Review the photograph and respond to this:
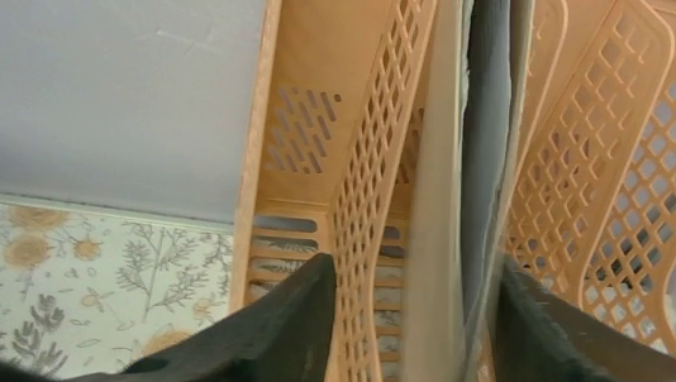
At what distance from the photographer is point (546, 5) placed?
1.064 feet

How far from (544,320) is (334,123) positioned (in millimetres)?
373

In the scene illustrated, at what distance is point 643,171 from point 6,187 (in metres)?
0.556

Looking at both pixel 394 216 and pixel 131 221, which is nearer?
pixel 131 221

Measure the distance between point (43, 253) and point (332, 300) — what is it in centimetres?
36.3

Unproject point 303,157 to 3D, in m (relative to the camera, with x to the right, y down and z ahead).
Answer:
(-0.028, -0.028, 0.473)

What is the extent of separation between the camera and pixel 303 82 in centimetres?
42.8

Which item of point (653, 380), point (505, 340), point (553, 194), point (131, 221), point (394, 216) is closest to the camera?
point (653, 380)

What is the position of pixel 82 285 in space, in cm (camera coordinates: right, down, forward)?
(-18.3, 6.9, 42.3)

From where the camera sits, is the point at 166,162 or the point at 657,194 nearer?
the point at 657,194

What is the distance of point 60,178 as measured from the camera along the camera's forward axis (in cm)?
51.0

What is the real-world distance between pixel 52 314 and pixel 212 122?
182 mm

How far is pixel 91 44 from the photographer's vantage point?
424mm

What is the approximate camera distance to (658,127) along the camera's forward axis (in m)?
0.420

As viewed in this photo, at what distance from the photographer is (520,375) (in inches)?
3.72

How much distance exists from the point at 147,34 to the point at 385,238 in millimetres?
259

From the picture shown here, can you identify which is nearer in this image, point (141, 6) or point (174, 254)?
point (141, 6)

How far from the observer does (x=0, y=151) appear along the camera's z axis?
1.611 ft

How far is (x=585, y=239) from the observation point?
0.387 m

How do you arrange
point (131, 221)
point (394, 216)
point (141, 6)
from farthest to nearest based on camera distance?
point (394, 216), point (131, 221), point (141, 6)

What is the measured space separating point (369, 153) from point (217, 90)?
13.8 cm

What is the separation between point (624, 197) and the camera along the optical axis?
1.505ft

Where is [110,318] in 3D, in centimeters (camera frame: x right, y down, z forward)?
(-15.8, 9.0, 40.8)
